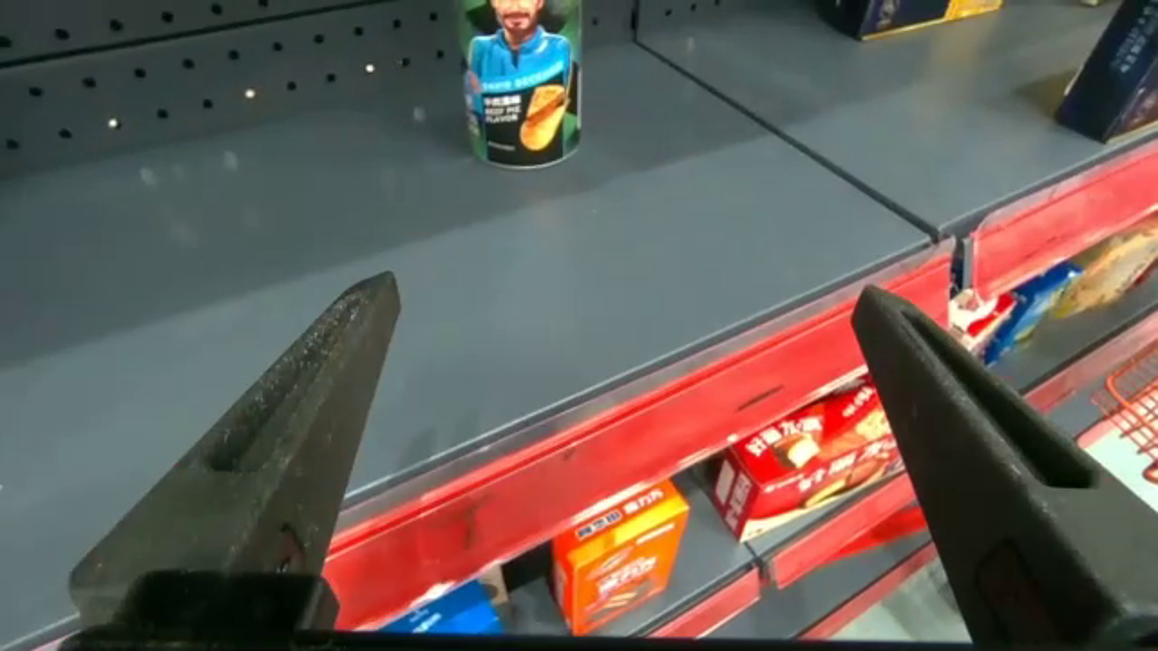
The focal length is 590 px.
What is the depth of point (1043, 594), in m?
0.074
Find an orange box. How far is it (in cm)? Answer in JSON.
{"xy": [617, 552], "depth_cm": 42.0}
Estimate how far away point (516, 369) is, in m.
0.241
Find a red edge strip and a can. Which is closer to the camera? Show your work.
Red edge strip: at (733, 597), depth ≈ 56.5 cm
Can: at (520, 35), depth ≈ 29.9 cm
Comparison: 29.9 < 56.5
Answer: can
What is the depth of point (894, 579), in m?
0.907
